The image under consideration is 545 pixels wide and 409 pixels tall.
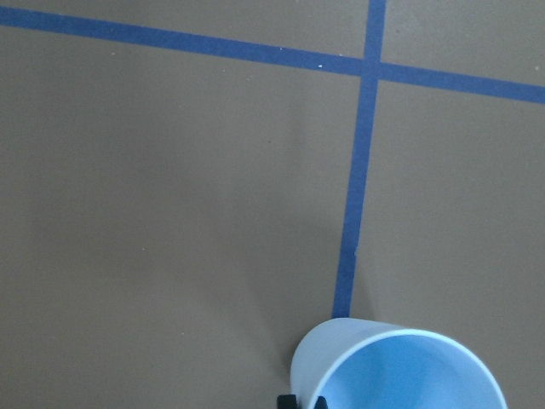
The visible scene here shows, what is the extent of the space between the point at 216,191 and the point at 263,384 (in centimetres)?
11.1

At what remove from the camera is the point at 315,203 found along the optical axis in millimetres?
222

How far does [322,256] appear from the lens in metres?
0.222

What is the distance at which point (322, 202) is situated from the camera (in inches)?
8.74

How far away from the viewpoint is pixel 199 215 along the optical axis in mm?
217

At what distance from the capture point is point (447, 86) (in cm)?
22.6

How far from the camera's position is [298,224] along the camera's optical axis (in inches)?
8.71

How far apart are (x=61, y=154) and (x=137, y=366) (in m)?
0.122

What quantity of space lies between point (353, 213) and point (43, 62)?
187mm

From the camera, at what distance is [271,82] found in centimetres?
21.9

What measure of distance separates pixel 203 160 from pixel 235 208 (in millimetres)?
32

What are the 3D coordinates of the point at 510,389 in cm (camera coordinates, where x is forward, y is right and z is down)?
(23.2, 14.0, 10.8)

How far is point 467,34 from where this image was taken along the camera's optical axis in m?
0.226

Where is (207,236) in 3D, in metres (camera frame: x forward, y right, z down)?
(0.218, -0.036, 0.017)

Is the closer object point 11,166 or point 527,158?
point 11,166

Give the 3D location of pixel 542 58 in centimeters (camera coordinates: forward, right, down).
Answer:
(22.9, 15.7, -8.6)

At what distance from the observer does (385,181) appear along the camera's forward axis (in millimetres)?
224

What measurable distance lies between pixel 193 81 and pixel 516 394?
0.260 m

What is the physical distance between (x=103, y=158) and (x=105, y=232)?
0.040 meters
